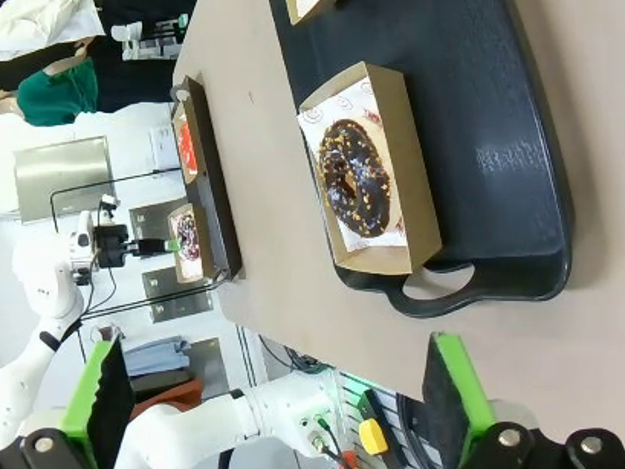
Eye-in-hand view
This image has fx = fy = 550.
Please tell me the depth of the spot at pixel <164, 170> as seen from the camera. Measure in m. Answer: 4.38 m, roughly.
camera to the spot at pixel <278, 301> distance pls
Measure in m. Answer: I'd estimate 0.81 m.
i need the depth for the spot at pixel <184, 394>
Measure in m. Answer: About 4.44 m from the camera.
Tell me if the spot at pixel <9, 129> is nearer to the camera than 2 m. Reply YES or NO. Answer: NO
